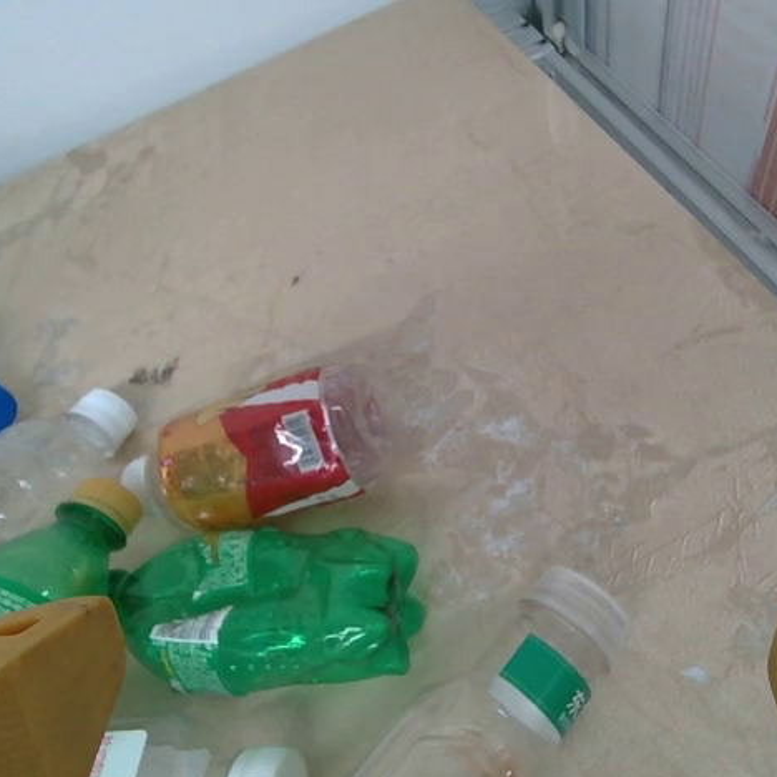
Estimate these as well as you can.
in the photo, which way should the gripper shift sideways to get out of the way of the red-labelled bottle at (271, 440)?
right
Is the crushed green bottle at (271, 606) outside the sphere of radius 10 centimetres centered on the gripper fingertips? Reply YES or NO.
YES
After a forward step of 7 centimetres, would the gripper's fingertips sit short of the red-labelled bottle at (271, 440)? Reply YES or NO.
YES
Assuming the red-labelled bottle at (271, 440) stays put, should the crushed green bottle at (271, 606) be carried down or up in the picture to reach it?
up
